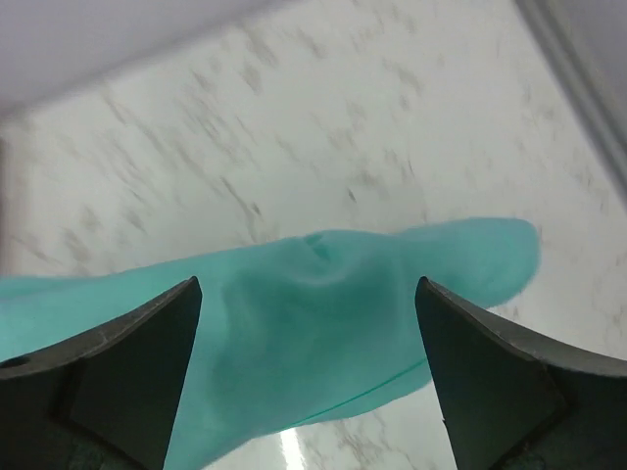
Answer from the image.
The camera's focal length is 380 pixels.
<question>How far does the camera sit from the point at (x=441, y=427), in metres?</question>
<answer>0.398 m</answer>
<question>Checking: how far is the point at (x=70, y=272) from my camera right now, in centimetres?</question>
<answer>56.1 cm</answer>
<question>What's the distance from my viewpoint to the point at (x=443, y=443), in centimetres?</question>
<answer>39.4 cm</answer>
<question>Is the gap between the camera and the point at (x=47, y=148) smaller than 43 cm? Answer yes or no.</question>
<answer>no</answer>
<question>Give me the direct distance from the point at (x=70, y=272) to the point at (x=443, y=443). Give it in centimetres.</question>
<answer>54.5 cm</answer>
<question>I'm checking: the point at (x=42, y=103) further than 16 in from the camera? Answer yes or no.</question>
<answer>yes</answer>
